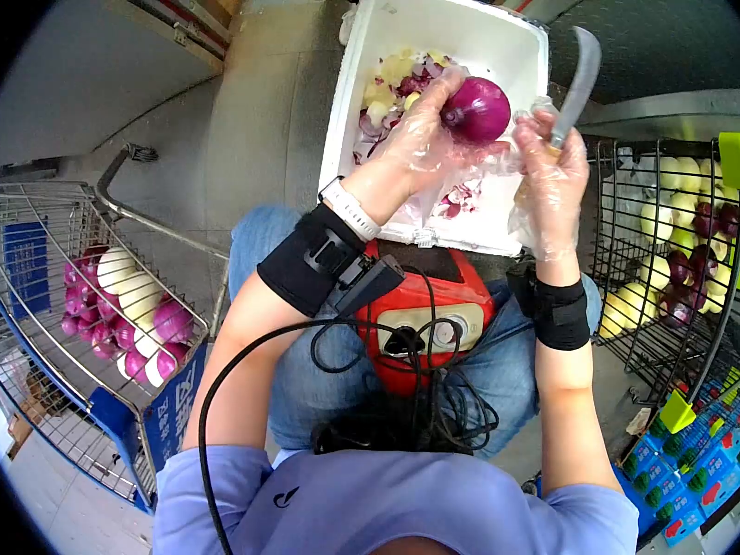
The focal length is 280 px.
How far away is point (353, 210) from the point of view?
0.24 m

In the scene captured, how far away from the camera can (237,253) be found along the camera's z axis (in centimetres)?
30.3

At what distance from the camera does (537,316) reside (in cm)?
29.2

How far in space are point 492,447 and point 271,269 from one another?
42.7 cm

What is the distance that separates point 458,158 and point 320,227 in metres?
0.16

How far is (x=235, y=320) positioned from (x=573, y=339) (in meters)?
0.36

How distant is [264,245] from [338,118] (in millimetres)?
333

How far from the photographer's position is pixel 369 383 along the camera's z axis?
38.1cm

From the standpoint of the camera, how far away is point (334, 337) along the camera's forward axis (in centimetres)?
34.8

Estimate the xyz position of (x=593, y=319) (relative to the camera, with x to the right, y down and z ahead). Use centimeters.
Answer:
(32.5, 6.4, 31.6)

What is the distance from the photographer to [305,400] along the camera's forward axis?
34.3 cm

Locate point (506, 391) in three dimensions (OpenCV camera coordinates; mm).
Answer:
(197, 168, 355)

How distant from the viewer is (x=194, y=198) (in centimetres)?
82.9

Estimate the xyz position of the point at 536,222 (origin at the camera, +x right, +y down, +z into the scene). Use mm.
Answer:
(153, -50, 226)

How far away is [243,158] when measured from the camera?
0.80m

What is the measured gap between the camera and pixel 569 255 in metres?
0.23
